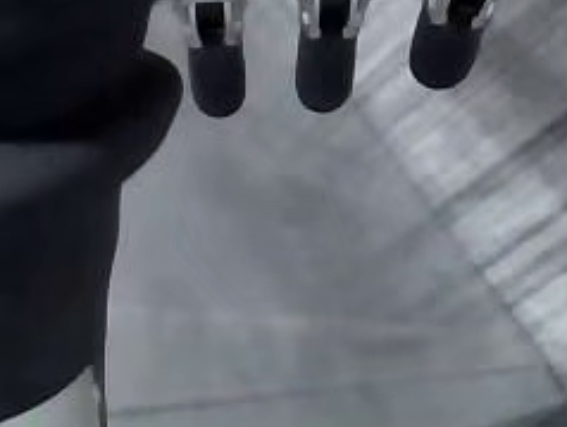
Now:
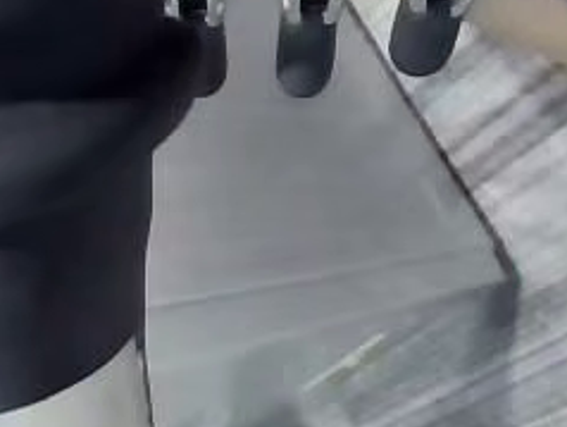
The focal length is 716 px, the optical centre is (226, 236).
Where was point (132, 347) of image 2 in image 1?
on the gripper
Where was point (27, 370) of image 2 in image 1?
on the gripper
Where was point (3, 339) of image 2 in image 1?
on the gripper
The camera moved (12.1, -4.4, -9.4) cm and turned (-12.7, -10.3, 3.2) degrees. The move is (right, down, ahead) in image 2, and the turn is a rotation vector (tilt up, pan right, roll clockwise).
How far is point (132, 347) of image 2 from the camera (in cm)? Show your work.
In image 1: it moves with the camera, so can't triangulate
Depth ≈ 7.2 cm
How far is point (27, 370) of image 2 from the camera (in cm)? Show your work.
In image 1: it moves with the camera, so can't triangulate
Depth ≈ 6.2 cm
